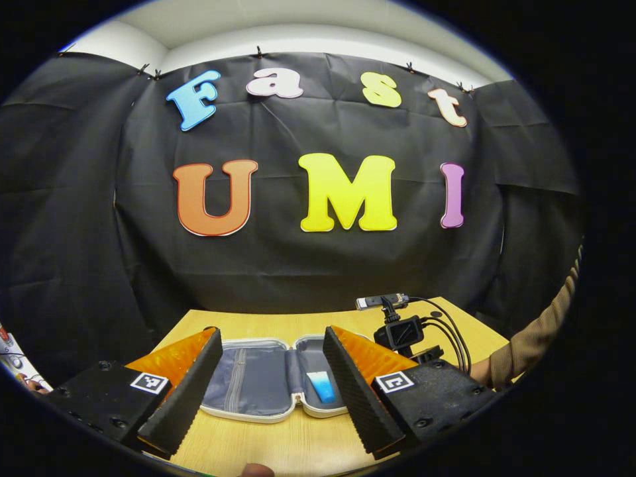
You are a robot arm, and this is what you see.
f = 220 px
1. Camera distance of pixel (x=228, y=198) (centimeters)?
63.8 centimeters
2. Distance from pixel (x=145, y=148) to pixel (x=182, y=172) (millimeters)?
216 millimeters
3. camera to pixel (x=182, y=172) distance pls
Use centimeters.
60.2 centimeters
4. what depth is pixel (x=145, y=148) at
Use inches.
20.6 inches
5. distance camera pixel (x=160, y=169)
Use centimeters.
56.9 centimeters
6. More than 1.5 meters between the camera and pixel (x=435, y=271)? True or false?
False
